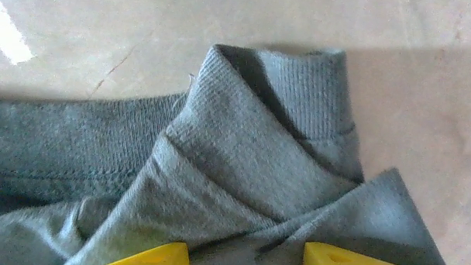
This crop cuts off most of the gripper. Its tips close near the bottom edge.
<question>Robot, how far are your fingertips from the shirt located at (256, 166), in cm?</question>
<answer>3.1cm.</answer>
